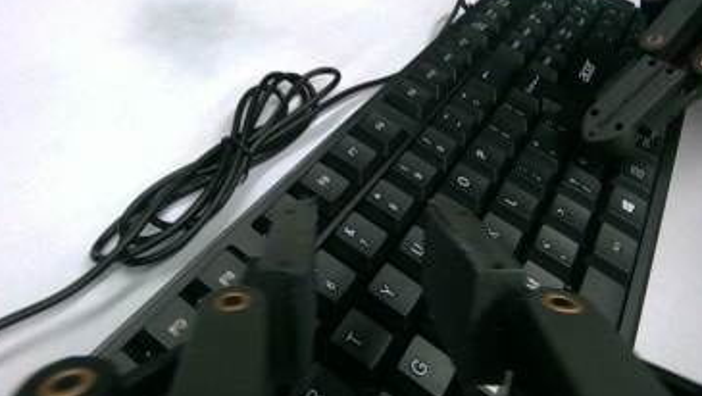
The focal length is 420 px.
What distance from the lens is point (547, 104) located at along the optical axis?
0.666 feet

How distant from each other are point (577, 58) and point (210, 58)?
20.2cm

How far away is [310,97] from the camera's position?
0.667 feet

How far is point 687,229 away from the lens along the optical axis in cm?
19.1

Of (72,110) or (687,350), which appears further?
(72,110)

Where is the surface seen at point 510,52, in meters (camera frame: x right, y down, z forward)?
(0.084, -0.076, 0.224)

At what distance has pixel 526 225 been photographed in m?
0.155

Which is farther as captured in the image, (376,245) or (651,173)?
(651,173)

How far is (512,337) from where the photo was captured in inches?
2.74

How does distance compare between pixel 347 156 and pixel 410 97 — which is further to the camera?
pixel 410 97

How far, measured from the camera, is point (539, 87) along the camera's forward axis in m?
0.209

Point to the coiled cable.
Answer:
(206, 181)

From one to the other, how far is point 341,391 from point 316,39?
19.3cm

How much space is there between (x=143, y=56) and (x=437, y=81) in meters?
0.148

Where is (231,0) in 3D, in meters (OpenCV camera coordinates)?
(-0.073, -0.120, 0.253)

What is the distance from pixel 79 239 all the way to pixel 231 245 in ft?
0.197

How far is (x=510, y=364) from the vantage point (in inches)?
2.79

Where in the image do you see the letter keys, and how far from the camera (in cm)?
[483,156], 17.3 cm

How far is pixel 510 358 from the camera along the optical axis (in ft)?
0.232
